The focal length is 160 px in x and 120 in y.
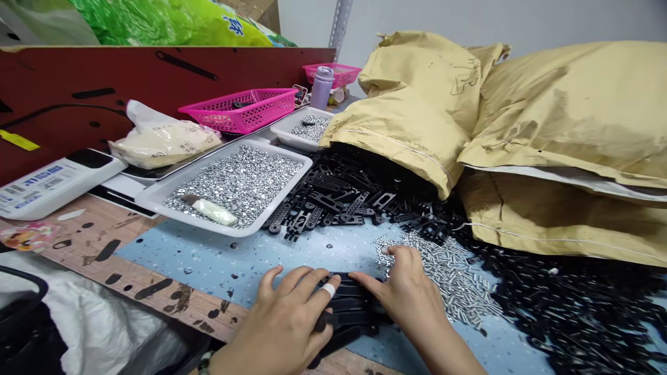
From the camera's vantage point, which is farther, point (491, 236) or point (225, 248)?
point (491, 236)

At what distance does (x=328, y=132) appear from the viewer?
375 mm

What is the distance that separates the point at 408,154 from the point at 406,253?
21.8 centimetres

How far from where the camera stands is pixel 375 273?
0.278 metres

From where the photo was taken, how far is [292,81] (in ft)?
2.240

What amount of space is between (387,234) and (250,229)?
0.261 meters

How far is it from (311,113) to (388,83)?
25.6 centimetres

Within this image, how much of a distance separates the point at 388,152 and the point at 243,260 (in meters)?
0.338

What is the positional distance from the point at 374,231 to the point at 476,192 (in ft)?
0.948

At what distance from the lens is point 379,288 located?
218 mm

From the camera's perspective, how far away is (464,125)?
1.506 feet

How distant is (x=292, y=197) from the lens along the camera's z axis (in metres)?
0.330

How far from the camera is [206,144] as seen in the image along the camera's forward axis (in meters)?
0.327

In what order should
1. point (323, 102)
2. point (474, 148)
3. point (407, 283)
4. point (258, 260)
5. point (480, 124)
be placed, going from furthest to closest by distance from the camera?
point (323, 102) → point (480, 124) → point (474, 148) → point (258, 260) → point (407, 283)

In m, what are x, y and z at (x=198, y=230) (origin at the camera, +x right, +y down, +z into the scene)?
(-0.214, 0.093, 0.269)

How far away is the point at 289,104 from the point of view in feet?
1.511

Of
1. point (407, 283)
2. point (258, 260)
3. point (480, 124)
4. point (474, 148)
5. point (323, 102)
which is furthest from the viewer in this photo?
point (323, 102)

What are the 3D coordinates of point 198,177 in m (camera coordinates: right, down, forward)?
(-0.233, -0.025, 0.293)

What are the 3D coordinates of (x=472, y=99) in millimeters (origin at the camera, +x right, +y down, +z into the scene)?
(387, -317, 443)

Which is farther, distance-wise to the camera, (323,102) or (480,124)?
(323,102)

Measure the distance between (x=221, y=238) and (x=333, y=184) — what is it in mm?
227

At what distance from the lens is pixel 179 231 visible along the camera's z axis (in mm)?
263

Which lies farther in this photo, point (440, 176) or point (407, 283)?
point (440, 176)
